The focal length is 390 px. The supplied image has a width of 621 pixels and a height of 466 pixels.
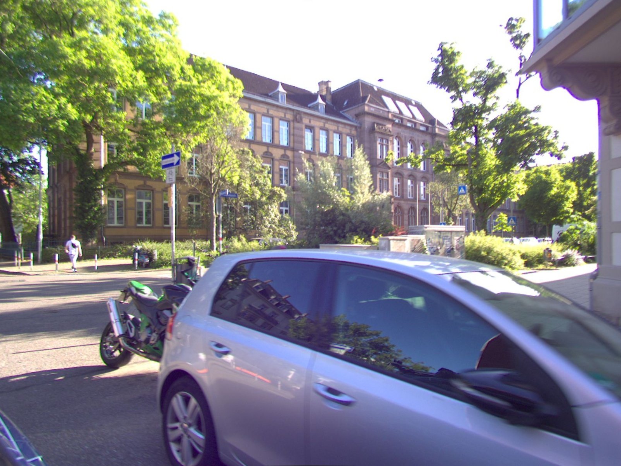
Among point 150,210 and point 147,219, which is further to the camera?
point 147,219

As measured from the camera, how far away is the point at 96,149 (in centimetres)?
3007

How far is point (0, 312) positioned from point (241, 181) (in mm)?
23382

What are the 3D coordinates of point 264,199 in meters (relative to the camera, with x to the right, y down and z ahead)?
(-4.05, -2.95, 34.47)

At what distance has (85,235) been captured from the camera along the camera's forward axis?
26.2 metres

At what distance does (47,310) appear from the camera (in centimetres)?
820

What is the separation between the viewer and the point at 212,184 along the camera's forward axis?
23976 millimetres

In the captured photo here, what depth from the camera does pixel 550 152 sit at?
1609 cm

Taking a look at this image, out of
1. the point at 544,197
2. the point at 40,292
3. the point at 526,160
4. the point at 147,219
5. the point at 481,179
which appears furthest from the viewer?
the point at 147,219

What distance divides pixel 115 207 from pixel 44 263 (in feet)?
30.7

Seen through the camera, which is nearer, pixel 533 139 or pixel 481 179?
pixel 533 139

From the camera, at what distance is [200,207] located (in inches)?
1410

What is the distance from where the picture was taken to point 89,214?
2579 cm

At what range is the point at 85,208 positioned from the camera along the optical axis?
84.5ft

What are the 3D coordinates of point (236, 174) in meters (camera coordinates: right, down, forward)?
(-5.54, -4.27, 29.05)

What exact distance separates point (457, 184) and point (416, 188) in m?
16.3

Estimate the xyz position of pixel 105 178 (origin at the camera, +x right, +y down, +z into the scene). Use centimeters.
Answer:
(-1363, -352, 2574)

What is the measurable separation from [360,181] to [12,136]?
15653 mm

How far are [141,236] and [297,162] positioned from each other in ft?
59.7

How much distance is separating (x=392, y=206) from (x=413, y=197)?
47798 mm

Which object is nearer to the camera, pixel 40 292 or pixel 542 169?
pixel 40 292

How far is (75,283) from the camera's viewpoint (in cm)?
1288

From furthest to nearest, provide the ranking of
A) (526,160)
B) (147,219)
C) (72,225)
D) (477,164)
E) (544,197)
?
(147,219)
(72,225)
(544,197)
(477,164)
(526,160)
